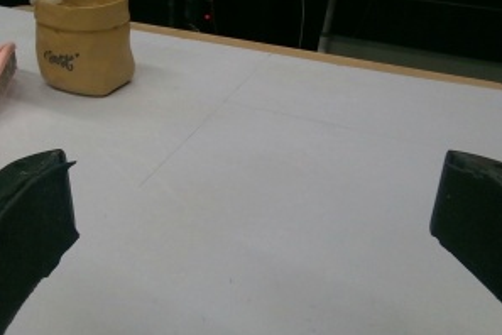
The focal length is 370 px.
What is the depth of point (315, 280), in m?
0.169
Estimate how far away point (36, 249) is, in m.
0.074
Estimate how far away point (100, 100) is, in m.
0.316
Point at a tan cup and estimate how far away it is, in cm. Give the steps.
Pixel: (85, 60)
Opposite edges: (36, 44), (128, 40)
Apparent size = √((128 - 36)² + (44 - 40)²) = 92 px
True size ≈ 7.7 cm
Distance = focal length × true size / apparent size = 370 × 7.7 / 92 = 31.0 cm
